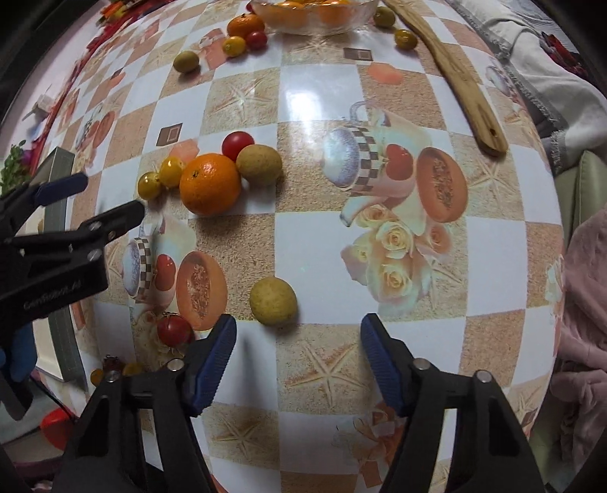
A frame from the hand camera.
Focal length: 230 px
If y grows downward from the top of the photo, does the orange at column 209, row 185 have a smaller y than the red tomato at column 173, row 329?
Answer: yes
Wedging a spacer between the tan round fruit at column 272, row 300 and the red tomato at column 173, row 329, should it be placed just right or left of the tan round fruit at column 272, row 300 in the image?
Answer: left
